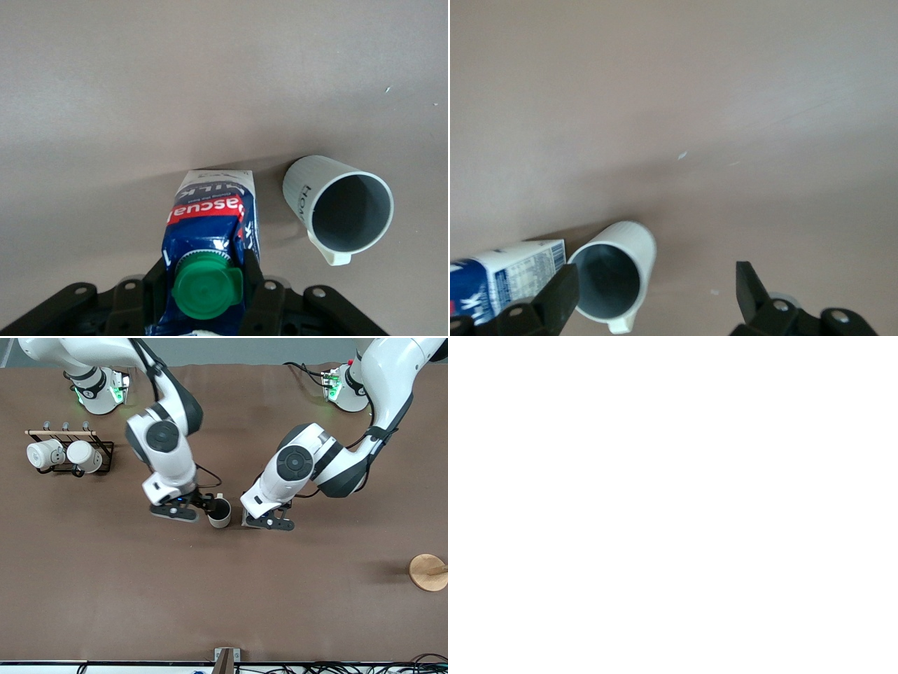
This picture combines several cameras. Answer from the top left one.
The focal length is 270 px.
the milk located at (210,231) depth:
14.9 cm
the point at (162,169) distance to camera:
32.2 cm
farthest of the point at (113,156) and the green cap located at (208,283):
the point at (113,156)
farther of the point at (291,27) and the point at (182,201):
the point at (291,27)
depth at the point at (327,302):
10.3 cm
